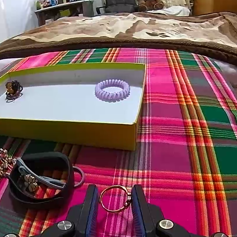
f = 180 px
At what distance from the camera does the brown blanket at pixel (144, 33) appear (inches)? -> about 34.9 inches
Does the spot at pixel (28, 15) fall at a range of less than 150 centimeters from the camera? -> nope
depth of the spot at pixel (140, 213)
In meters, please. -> about 0.084 meters
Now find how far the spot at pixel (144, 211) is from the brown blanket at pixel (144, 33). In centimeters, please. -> about 95.4 centimeters
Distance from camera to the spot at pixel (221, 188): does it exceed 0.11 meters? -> yep
